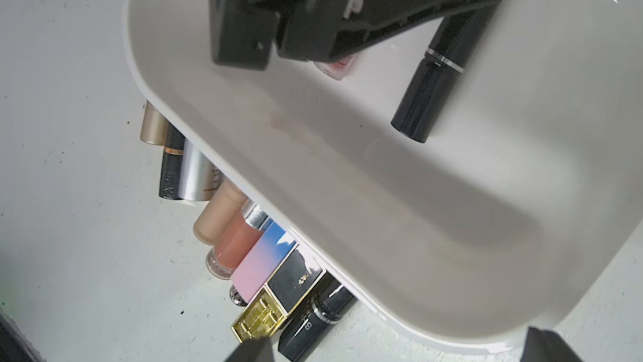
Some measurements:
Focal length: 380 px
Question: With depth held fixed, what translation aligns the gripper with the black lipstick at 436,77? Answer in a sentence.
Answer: Shift it 2.5 centimetres right and 2.4 centimetres up.

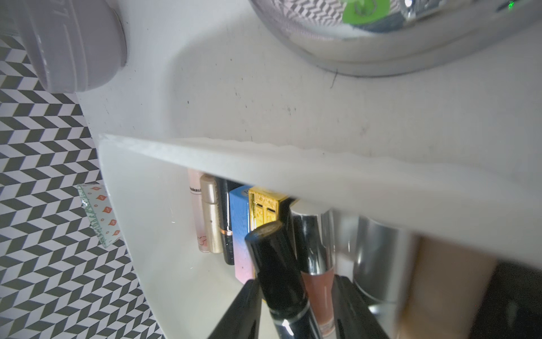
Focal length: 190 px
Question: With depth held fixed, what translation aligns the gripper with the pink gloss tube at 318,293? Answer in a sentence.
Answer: Shift it 1.2 centimetres right and 0.5 centimetres down.

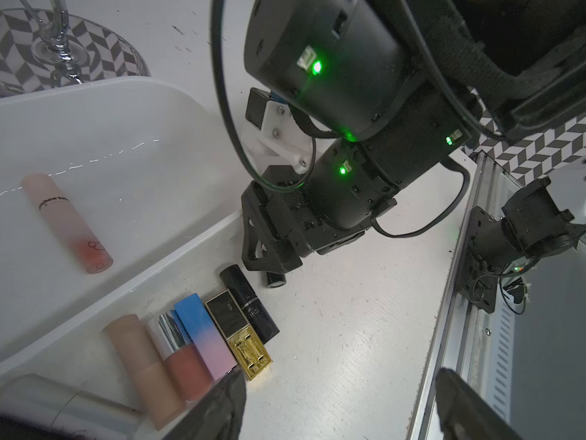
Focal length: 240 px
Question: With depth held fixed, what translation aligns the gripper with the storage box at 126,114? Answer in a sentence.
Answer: Shift it 20.7 centimetres left and 7.9 centimetres up.

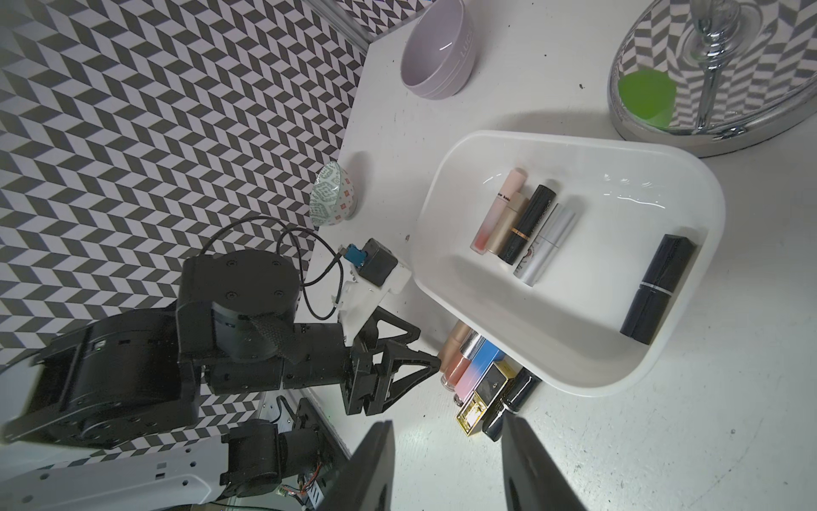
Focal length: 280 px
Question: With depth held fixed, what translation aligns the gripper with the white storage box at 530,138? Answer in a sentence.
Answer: Shift it 8.3 centimetres right and 7.0 centimetres up.

